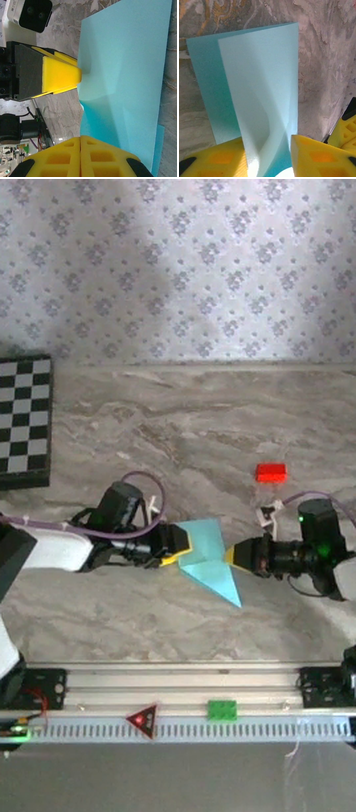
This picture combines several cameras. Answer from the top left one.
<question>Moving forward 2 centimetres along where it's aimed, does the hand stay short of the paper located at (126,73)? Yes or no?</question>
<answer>yes</answer>
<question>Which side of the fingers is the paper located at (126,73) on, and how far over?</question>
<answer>Close to 0.04 metres to the right.</answer>
